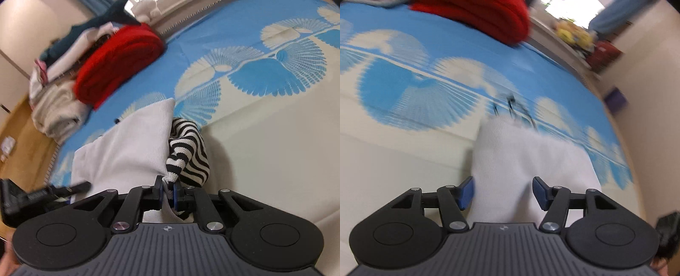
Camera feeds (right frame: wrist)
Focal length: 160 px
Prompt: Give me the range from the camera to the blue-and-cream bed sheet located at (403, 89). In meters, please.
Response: 0.239 meters

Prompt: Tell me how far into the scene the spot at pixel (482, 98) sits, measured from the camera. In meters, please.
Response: 0.349 meters

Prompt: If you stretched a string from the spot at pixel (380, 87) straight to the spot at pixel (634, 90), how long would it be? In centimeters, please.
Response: 172.8 centimeters

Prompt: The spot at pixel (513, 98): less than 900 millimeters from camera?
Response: yep

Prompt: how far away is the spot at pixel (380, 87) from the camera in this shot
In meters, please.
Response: 0.208 meters

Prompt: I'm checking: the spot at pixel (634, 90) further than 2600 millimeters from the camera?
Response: nope

